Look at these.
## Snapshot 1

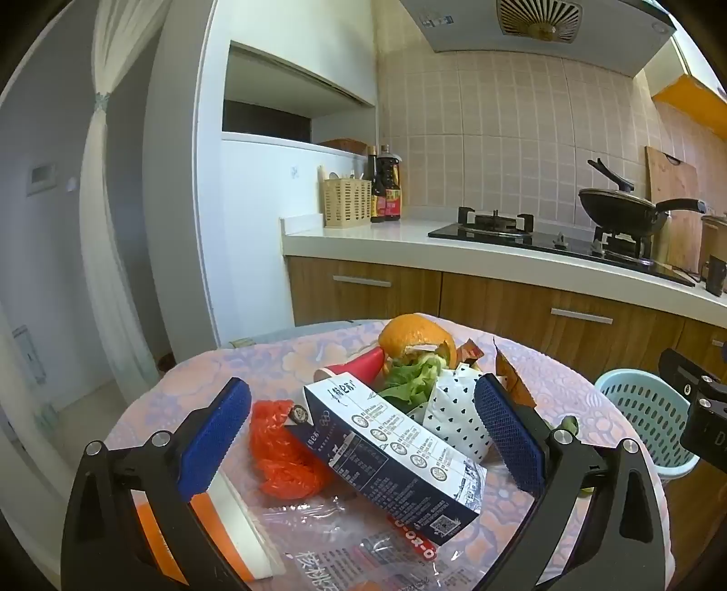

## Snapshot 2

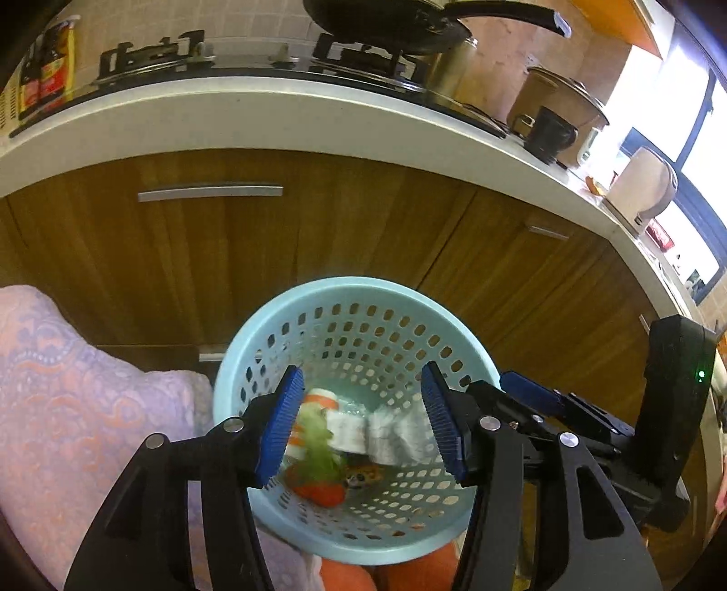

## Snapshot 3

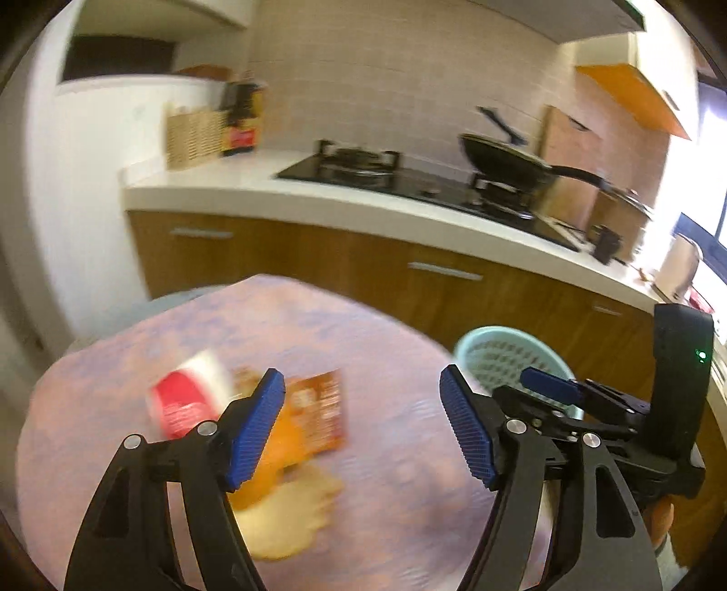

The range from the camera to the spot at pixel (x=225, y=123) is 0.604 m.
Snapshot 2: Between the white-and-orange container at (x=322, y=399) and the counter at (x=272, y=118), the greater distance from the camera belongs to the white-and-orange container.
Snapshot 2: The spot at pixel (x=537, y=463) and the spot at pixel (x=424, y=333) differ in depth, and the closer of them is the spot at pixel (x=537, y=463).
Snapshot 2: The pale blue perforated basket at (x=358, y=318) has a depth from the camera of 0.324 m.
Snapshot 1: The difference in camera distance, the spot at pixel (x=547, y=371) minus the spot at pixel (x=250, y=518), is 0.146 m.
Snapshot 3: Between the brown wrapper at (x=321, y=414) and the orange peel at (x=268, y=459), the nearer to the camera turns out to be the orange peel.
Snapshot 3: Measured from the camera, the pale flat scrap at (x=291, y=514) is 0.155 m away.
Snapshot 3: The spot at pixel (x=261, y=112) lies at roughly 0.753 m from the camera.
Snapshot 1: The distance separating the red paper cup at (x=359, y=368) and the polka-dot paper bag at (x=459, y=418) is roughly 0.102 m.
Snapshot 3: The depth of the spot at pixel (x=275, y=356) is 0.290 m.
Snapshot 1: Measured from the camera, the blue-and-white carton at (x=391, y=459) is 0.134 m away.
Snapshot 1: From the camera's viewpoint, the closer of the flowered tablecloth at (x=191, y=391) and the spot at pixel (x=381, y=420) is the spot at pixel (x=381, y=420).
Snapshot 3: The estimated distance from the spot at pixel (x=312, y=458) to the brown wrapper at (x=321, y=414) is 0.041 m.
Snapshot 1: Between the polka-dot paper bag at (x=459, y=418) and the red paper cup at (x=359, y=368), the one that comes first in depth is the polka-dot paper bag.
